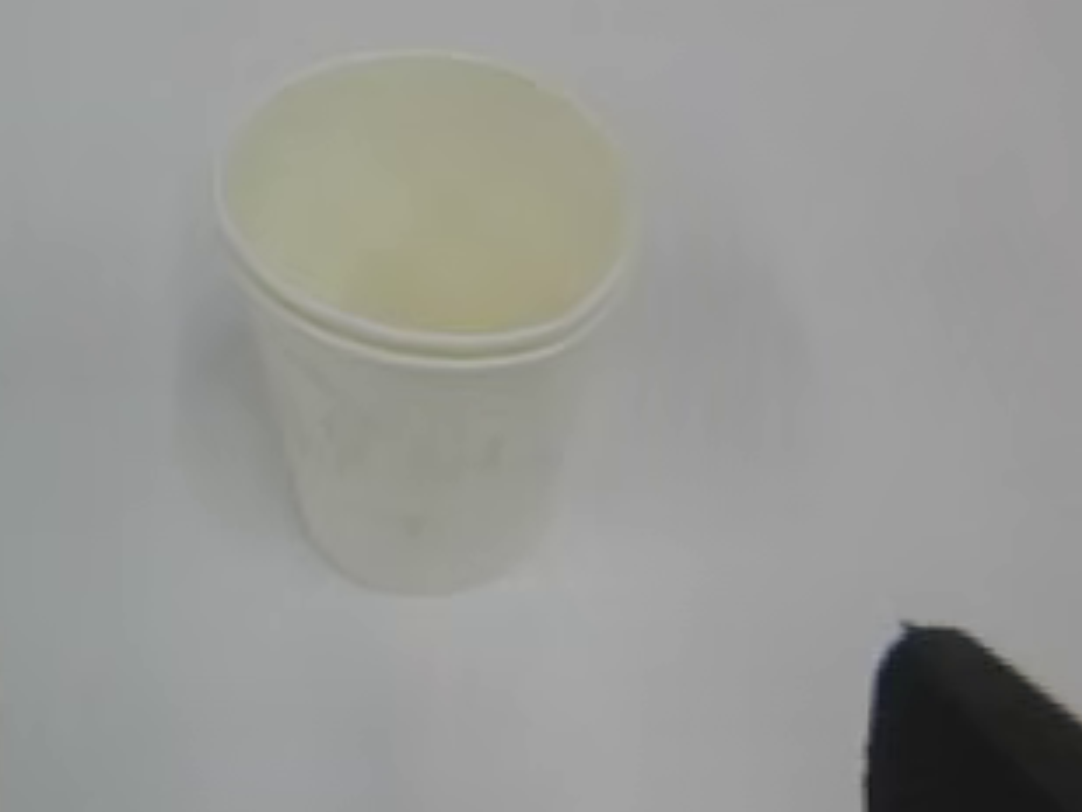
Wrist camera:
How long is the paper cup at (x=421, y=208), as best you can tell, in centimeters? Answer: 10.2 centimeters
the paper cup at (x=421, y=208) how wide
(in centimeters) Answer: 6.4 centimeters
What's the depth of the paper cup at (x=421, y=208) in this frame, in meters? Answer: 0.333 meters
